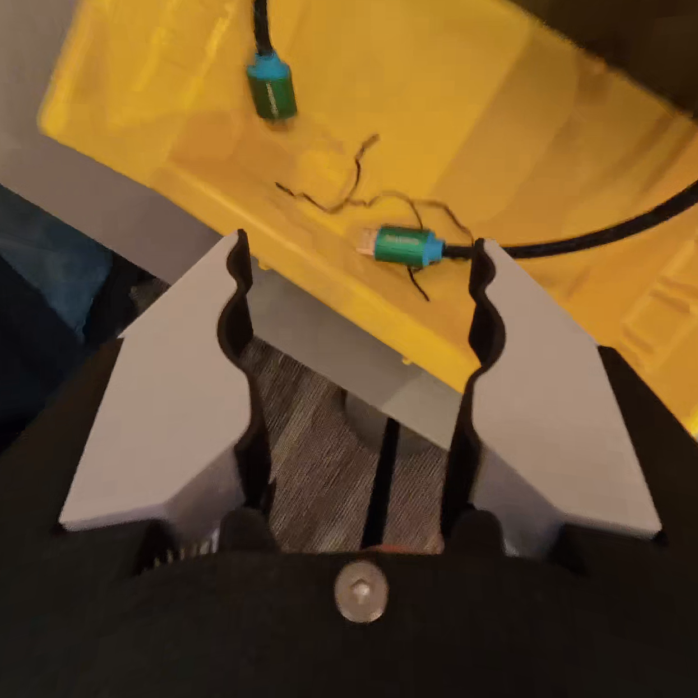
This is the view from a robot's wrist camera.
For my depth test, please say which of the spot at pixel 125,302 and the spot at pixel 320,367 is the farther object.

the spot at pixel 125,302

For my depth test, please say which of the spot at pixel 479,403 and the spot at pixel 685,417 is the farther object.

the spot at pixel 685,417

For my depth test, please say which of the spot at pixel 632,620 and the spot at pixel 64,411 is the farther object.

the spot at pixel 64,411

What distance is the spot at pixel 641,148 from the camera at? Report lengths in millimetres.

188 mm

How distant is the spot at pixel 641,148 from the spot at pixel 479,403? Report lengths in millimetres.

184 mm

